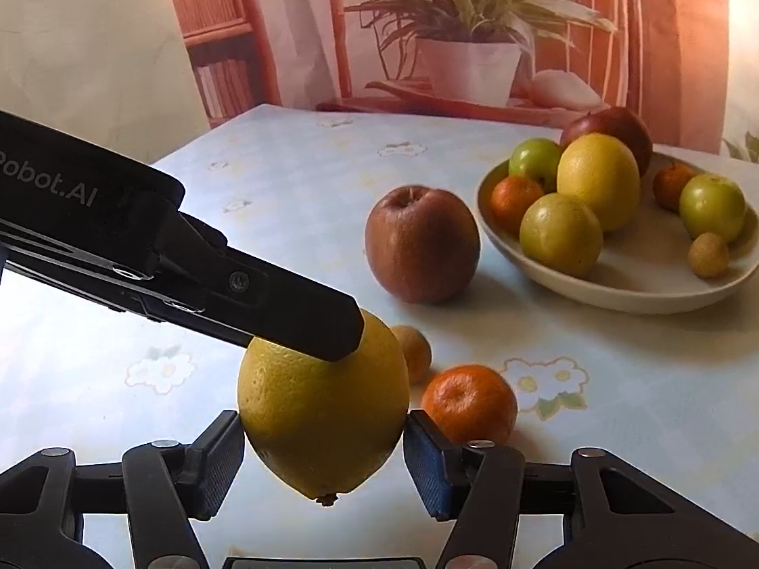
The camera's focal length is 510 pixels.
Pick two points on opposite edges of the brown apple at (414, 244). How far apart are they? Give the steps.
Real size ≈ 6.3 cm
Edge pixels: (363, 242), (480, 247)
Apparent size = √((480 - 363)² + (247 - 242)²) = 117 px
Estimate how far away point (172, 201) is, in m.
0.090
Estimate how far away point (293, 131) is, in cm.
56.0
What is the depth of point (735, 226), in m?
0.229
